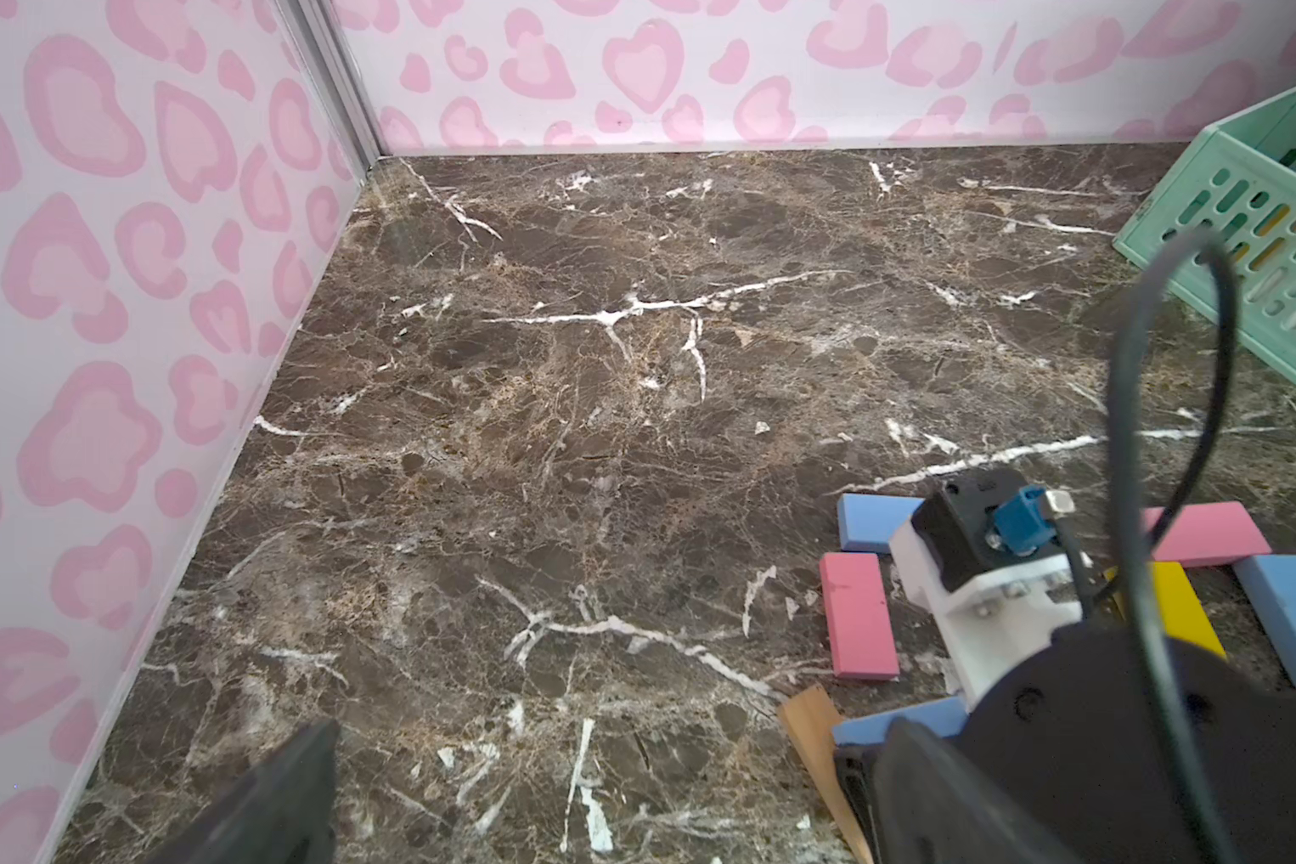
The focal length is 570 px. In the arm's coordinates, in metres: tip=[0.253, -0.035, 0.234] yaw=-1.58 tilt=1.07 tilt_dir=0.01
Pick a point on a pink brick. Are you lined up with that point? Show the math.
Pink brick: at (854, 584)
Spot straight below the gripper: (622, 813)
Offset right in the picture ≈ 0.129 m
Offset up in the picture ≈ 0.097 m
Picture right, in the arm's axes = (cos(yaw), sin(yaw)) = (cos(-1.58), sin(-1.58)) = (-0.009, -1.000)
Picture up, in the arm's axes = (-sin(yaw), cos(yaw)) = (1.000, -0.009)
Move = offset right * picture right + offset up * picture up = 0.129 * (-0.009, -1.000) + 0.097 * (1.000, -0.009) = (0.096, -0.130) m
Target = tip + move = (0.253, -0.035) + (0.096, -0.130) = (0.349, -0.165) m
Length of the move = sqrt(0.096^2 + (-0.130)^2) = 0.162 m
Lined up (within 0.02 m)? 0.162 >= 0.02, so no
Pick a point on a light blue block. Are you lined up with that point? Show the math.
Light blue block: at (871, 512)
Spot straight below the gripper: (622, 813)
Offset right in the picture ≈ 0.148 m
Offset up in the picture ≈ 0.136 m
Picture right, in the arm's axes = (cos(yaw), sin(yaw)) = (cos(-1.58), sin(-1.58)) = (-0.009, -1.000)
Picture up, in the arm's axes = (-sin(yaw), cos(yaw)) = (1.000, -0.009)
Move = offset right * picture right + offset up * picture up = 0.148 * (-0.009, -1.000) + 0.136 * (1.000, -0.009) = (0.135, -0.149) m
Target = tip + move = (0.253, -0.035) + (0.135, -0.149) = (0.388, -0.184) m
Length of the move = sqrt(0.135^2 + (-0.149)^2) = 0.201 m
Lined up (within 0.02 m)? 0.201 >= 0.02, so no
